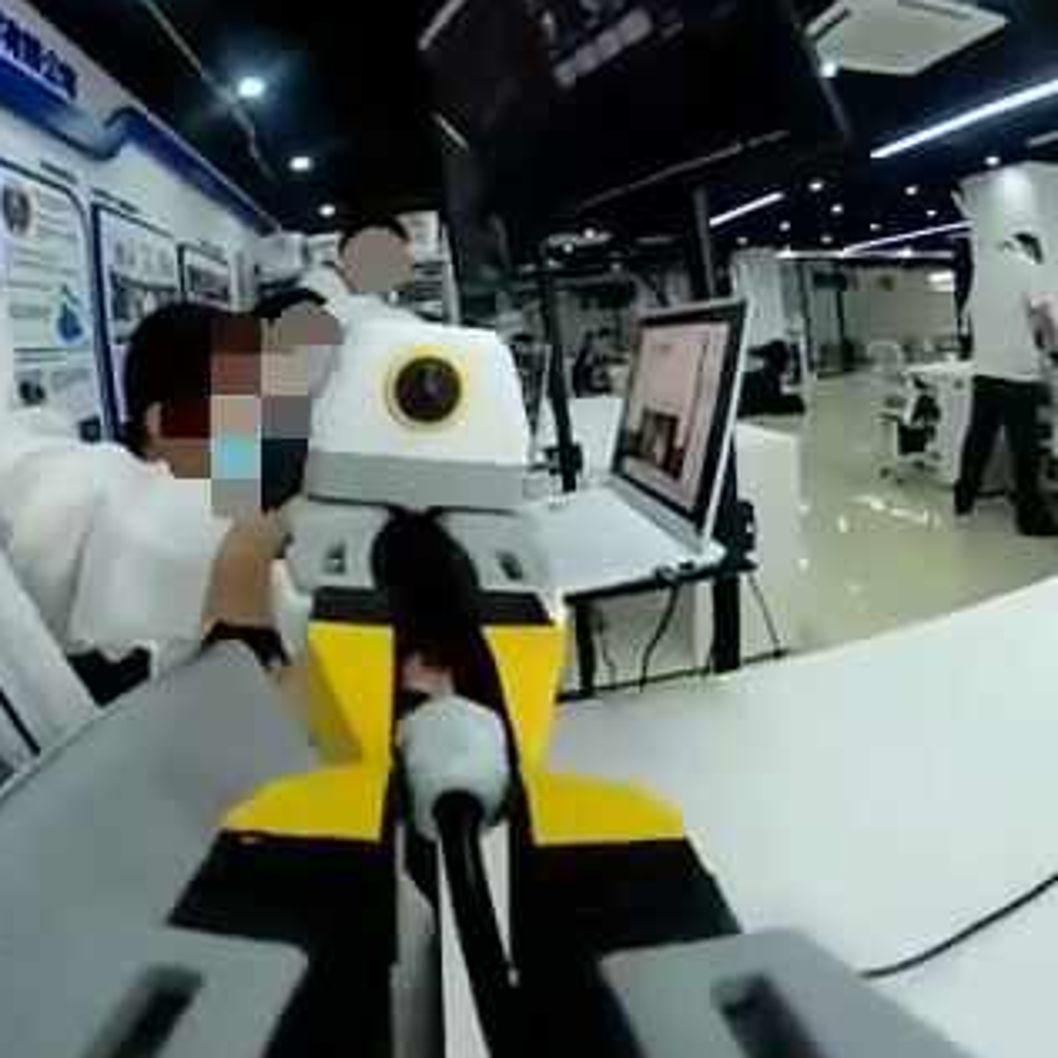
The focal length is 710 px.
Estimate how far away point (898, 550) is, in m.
2.860
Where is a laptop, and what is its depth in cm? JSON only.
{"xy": [637, 527], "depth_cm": 75.9}
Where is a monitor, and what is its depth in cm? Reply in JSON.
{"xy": [688, 353], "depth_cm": 73.6}
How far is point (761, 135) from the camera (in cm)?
51.3
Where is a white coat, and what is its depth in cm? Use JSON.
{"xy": [25, 544], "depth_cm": 30.5}
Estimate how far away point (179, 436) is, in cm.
76.9
